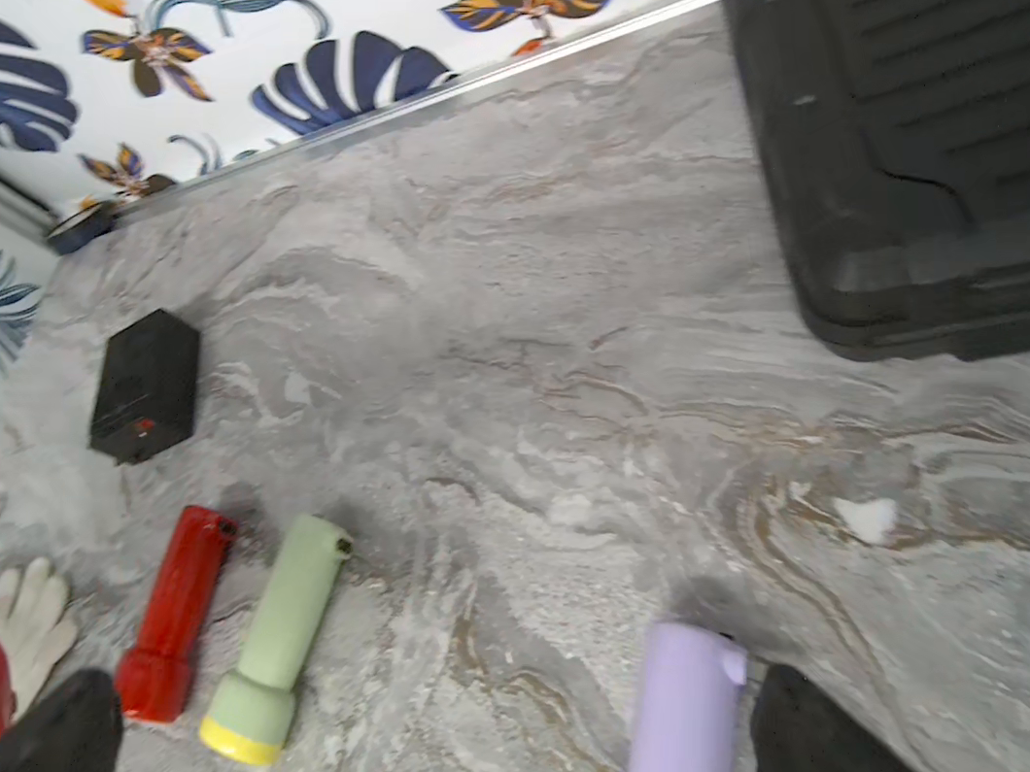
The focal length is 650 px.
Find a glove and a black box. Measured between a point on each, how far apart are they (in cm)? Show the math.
Glove: pixel (23, 616), depth ≈ 54.1 cm
Black box: pixel (140, 413), depth ≈ 50.0 cm
Gap across the image ≈ 19.9 cm
Depth gap = 54.1 − 50.0 = 4.1 cm
Total distance = √(gap across the image² + depth gap²) = √(19.9² + 4.1²) = 20.3 cm
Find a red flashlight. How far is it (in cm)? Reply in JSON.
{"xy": [153, 672], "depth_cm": 40.1}
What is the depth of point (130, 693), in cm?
39.6
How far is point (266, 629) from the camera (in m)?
0.367
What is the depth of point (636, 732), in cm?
26.0
